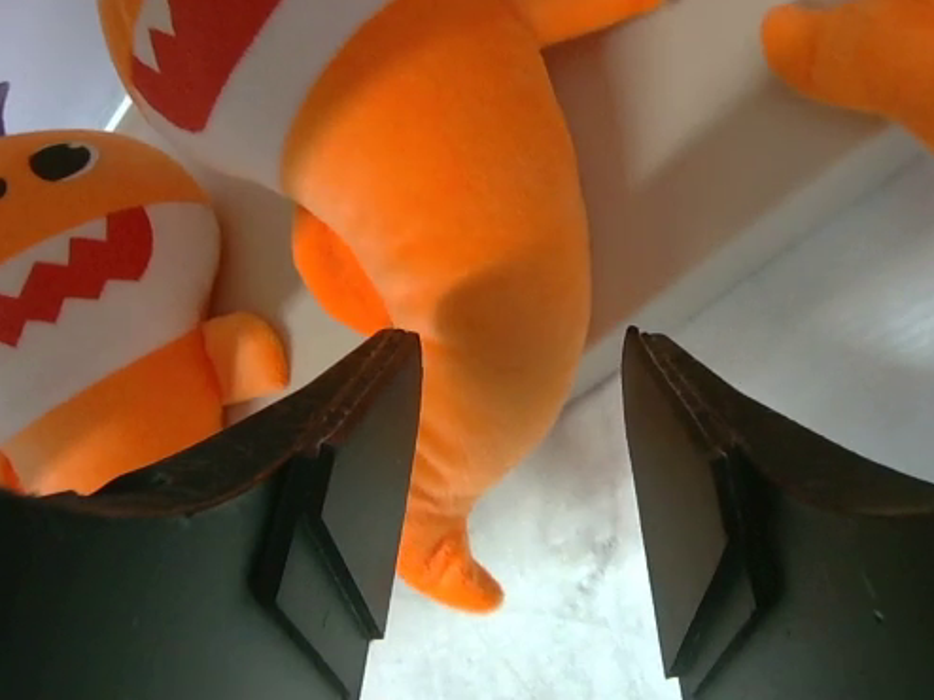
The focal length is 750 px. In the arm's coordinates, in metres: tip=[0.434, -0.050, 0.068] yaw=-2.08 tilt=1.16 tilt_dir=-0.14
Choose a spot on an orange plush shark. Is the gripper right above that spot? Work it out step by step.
Orange plush shark: at (69, 245)
Spot straight below the gripper: (551, 339)
Gap right in the picture ≈ -0.170 m
Gap up in the picture ≈ 0.031 m
Picture right, in the arm's axes = (cos(yaw), sin(yaw)) = (cos(-2.08), sin(-2.08)) = (-0.487, -0.873)
Picture up, in the arm's axes = (-sin(yaw), cos(yaw)) = (0.873, -0.487)
Move = gap right * picture right + gap up * picture up = -0.170 * (-0.487, -0.873) + 0.031 * (0.873, -0.487) = (0.110, 0.133) m
Goal = tip + move = (0.434, -0.050) + (0.110, 0.133) = (0.544, 0.083) m
Length of the move = sqrt(0.110^2 + 0.133^2) = 0.173 m
Lined up (within 0.02 m)? 0.173 >= 0.02, so no
